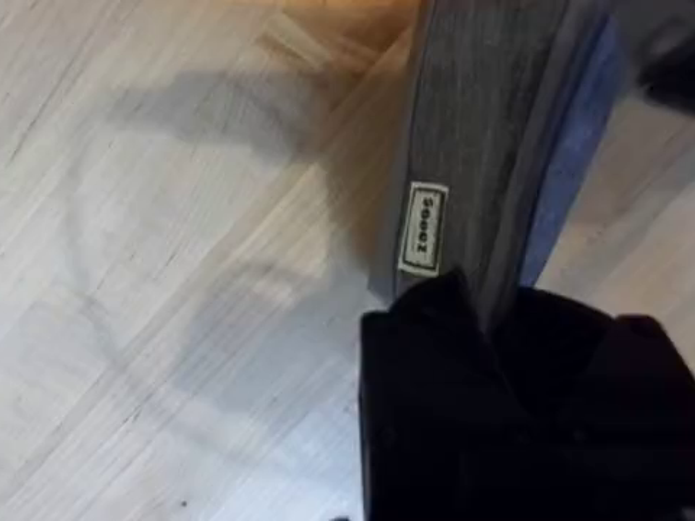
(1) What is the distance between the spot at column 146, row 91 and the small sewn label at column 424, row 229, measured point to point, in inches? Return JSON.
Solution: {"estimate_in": 5.4}
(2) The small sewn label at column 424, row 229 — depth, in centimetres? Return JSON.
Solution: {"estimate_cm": 21.7}
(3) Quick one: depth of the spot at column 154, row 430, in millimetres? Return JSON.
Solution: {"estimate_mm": 265}
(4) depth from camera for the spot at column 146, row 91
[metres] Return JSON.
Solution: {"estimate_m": 0.236}
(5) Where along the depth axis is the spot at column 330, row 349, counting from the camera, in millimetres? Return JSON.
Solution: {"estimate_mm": 266}
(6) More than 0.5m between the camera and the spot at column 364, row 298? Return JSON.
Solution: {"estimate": false}
